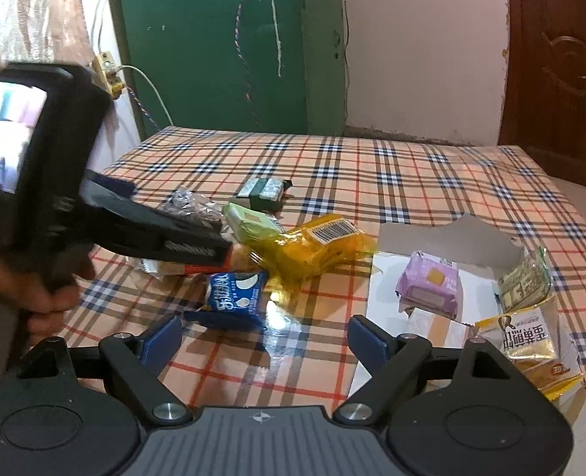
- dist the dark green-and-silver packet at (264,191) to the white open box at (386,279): 0.182 m
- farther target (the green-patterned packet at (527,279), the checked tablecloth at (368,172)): the checked tablecloth
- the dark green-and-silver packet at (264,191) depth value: 0.384 m
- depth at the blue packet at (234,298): 0.240 m
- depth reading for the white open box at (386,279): 0.289 m
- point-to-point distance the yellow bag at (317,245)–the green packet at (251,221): 0.069 m
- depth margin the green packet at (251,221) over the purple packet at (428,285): 0.049 m
